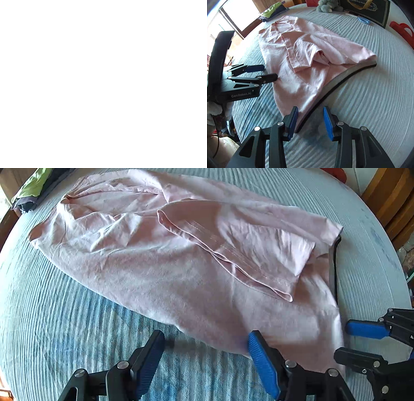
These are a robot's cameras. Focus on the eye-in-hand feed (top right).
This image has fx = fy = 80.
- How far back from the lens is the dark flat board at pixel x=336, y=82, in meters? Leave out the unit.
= 0.138
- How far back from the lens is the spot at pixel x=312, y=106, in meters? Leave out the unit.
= 0.129
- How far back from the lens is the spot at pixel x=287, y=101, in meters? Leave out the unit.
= 0.136
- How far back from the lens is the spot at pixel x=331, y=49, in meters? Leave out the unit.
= 0.149
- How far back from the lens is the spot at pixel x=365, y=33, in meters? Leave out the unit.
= 0.175
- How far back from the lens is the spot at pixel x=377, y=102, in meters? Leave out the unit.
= 0.105
